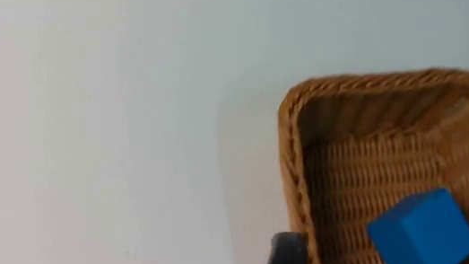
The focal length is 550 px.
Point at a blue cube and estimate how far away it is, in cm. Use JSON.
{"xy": [421, 235], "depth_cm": 39.8}
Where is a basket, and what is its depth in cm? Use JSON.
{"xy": [290, 120], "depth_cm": 38.6}
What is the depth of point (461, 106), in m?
0.462
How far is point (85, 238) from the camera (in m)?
0.385
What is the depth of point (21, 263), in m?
0.369
